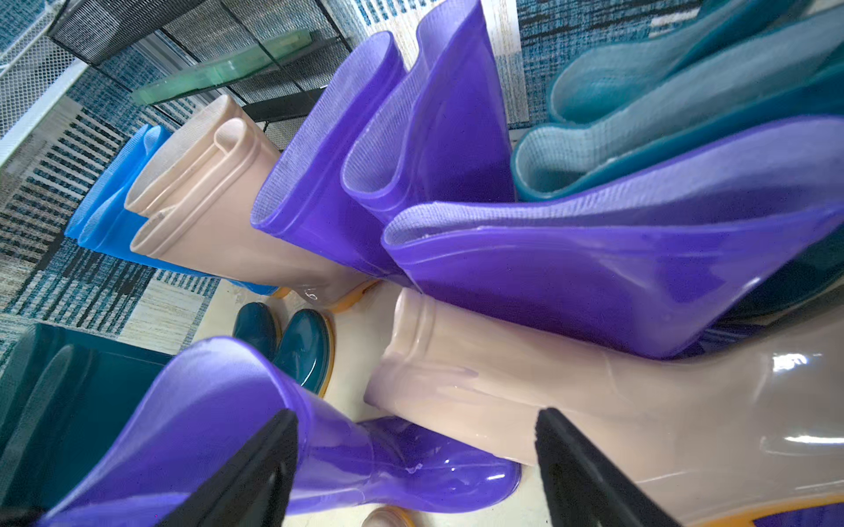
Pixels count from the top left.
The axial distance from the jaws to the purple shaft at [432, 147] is 13.7 cm.
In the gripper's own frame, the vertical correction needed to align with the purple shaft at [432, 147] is 6.4 cm up.
